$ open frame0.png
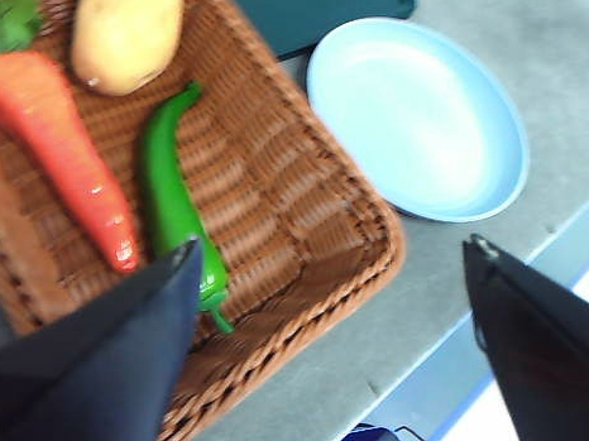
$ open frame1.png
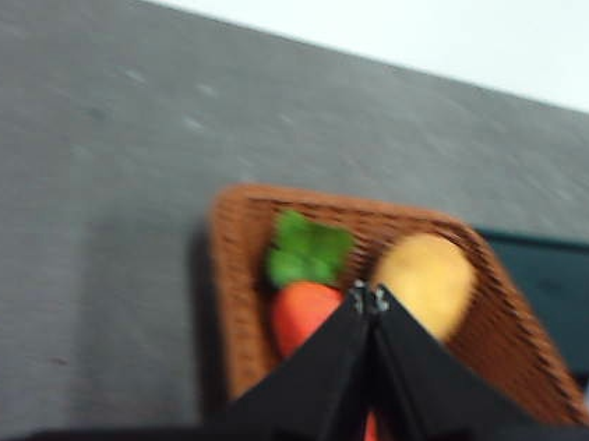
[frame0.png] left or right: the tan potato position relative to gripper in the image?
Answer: left
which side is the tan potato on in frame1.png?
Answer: right
